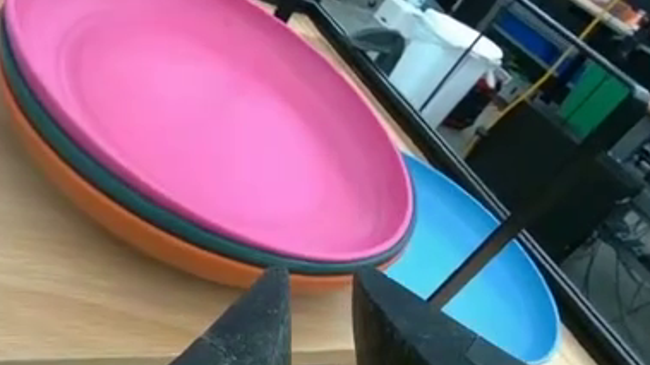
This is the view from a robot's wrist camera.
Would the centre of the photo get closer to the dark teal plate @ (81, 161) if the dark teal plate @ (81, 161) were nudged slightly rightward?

yes

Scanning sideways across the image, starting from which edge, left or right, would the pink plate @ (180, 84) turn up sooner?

left

